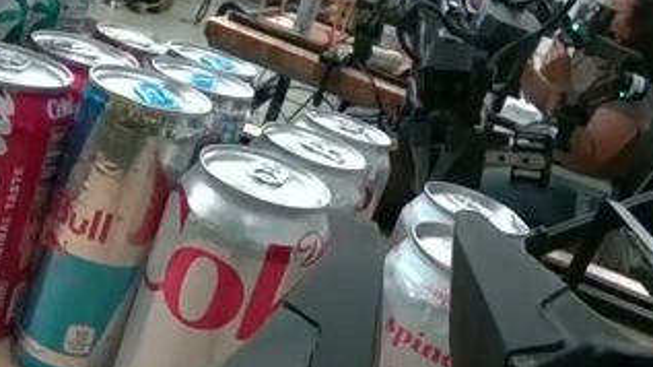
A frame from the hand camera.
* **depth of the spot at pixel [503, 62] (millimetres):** 595
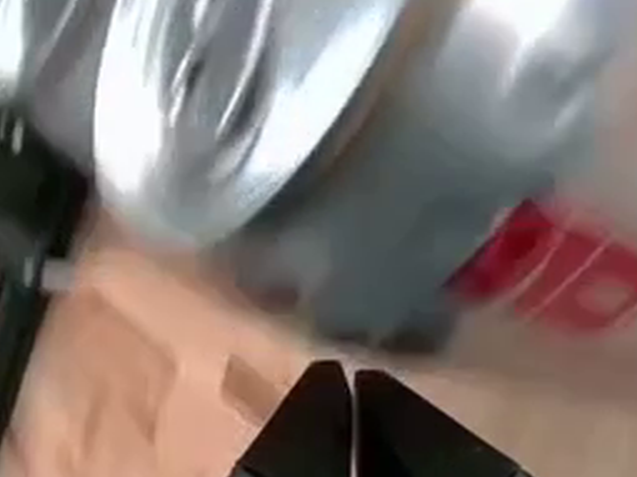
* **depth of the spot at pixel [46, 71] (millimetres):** 120
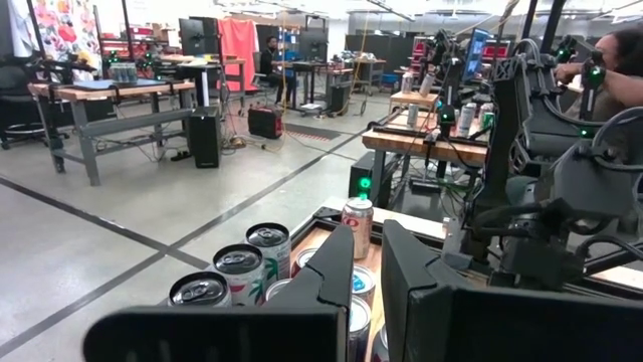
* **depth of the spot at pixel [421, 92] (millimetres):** 2140
